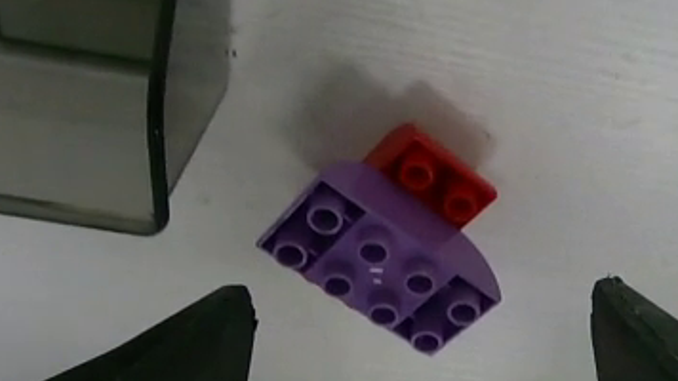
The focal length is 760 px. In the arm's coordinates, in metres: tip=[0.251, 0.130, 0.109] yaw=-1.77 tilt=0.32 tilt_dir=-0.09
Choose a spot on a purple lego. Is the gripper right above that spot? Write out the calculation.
Purple lego: at (357, 233)
Spot straight below the gripper: (439, 110)
Offset right in the image ≈ -0.021 m
Offset up in the image ≈ -0.017 m
Image right, in the arm's axes = (cos(yaw), sin(yaw)) = (cos(-1.77), sin(-1.77)) = (-0.198, -0.980)
Image up, in the arm's axes = (-sin(yaw), cos(yaw)) = (0.980, -0.198)
Move = offset right × image right + offset up × image up = -0.021 × (-0.198, -0.980) + (-0.017) × (0.980, -0.198) = (-0.013, 0.024) m
Goal = tip + move = (0.251, 0.130) + (-0.013, 0.024) = (0.238, 0.154) m
Length of the move = √((-0.013)² + 0.024²) = 0.027 m
Lined up (within 0.02 m)? 0.027 ≥ 0.02, so no
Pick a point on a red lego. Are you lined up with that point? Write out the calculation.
Red lego: at (408, 155)
Spot straight below the gripper: (439, 110)
Offset right in the image ≈ -0.009 m
Offset up in the image ≈ -0.006 m
Image right, in the arm's axes = (cos(yaw), sin(yaw)) = (cos(-1.77), sin(-1.77)) = (-0.198, -0.980)
Image up, in the arm's axes = (-sin(yaw), cos(yaw)) = (0.980, -0.198)
Move = offset right × image right + offset up × image up = -0.009 × (-0.198, -0.980) + (-0.006) × (0.980, -0.198) = (-0.004, 0.010) m
Goal = tip + move = (0.251, 0.130) + (-0.004, 0.010) = (0.247, 0.140) m
Length of the move = √((-0.004)² + 0.010²) = 0.011 m
Lined up (within 0.02 m)? 0.011 < 0.02, so yes
